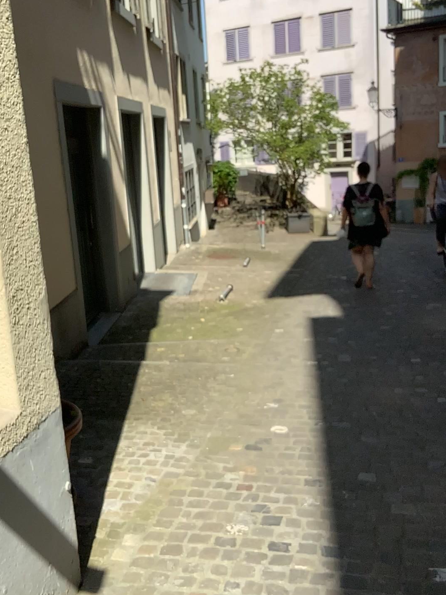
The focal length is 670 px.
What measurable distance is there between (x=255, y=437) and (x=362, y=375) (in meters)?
1.42

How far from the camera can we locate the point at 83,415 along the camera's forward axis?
413cm

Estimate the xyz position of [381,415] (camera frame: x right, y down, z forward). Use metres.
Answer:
(0.97, 0.72, 4.17)

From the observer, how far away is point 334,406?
14.4ft

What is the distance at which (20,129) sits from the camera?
6.83ft

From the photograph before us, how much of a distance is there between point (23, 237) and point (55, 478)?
854 mm

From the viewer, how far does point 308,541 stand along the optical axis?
2.78 m

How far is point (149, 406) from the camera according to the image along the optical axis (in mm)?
4544

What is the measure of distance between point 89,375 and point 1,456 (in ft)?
9.65

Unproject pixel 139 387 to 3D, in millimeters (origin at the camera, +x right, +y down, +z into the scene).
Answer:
(-617, 664, 4980)

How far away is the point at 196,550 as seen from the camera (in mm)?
2731

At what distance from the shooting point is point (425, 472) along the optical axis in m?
3.38

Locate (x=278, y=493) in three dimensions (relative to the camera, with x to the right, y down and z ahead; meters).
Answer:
(0.26, 0.92, 3.20)

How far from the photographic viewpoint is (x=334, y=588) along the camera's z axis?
2.46m

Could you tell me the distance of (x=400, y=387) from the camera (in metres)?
4.69
